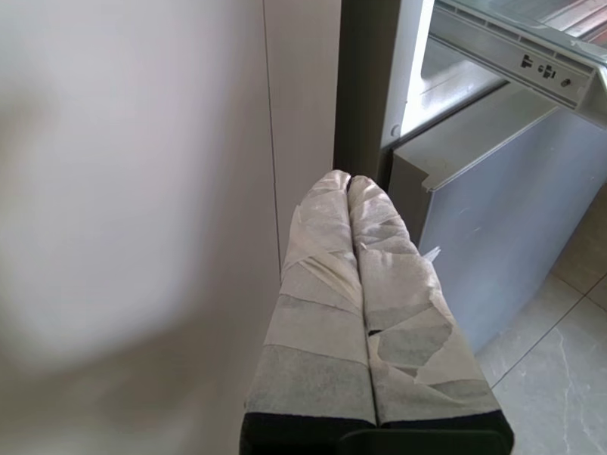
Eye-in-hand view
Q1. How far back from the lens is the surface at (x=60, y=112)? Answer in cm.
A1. 25.5

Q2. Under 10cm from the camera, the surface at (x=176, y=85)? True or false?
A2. false

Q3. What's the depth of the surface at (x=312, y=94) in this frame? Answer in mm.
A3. 365

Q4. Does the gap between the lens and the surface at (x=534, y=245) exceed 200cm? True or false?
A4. false

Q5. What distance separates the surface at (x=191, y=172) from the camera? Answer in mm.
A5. 329

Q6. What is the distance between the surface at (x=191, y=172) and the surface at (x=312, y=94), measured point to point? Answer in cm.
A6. 10.9

